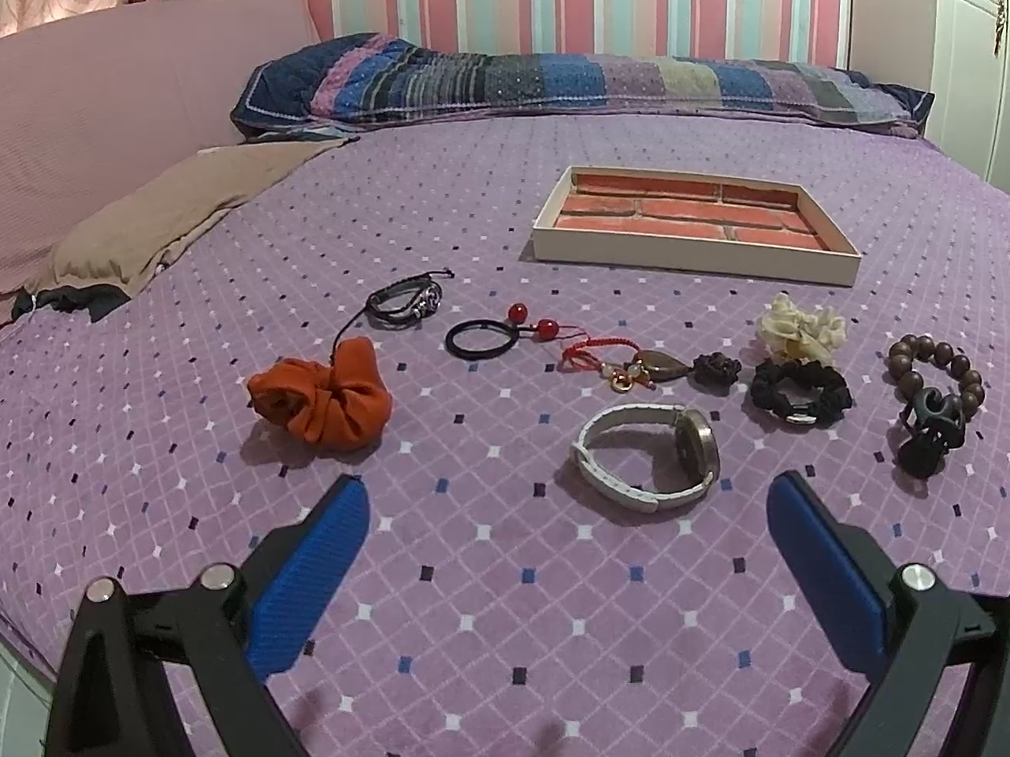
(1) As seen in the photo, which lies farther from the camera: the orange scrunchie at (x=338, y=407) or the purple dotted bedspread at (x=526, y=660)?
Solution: Farther: the orange scrunchie
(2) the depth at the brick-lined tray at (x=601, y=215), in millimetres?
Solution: I'd estimate 578 mm.
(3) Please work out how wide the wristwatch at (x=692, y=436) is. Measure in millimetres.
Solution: That'd be about 72 mm.
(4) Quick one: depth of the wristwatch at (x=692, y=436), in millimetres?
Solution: Somewhere near 248 mm.
